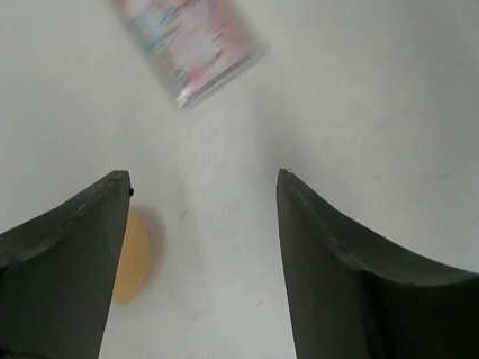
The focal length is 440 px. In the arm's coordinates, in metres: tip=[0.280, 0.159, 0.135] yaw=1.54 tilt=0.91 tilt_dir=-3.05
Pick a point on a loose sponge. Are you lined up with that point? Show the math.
Loose sponge: pixel (133, 256)
Where the gripper would land if it went straight down: (239, 163)
Gap right in the picture ≈ -0.058 m
Gap up in the picture ≈ -0.053 m
Picture right, in the arm's axes = (cos(yaw), sin(yaw)) = (cos(1.54), sin(1.54)) = (0.031, 1.000)
Picture up, in the arm's axes = (-sin(yaw), cos(yaw)) = (-1.000, 0.031)
Move = gap right * picture right + gap up * picture up = -0.058 * (0.031, 1.000) + (-0.053) * (-1.000, 0.031) = (0.051, -0.060) m
New position = tip + move = (0.280, 0.159) + (0.051, -0.060) = (0.331, 0.099) m
Distance to move = sqrt(0.051^2 + (-0.060)^2) = 0.079 m
Lined up (within 0.02 m)? 0.079 >= 0.02, so no
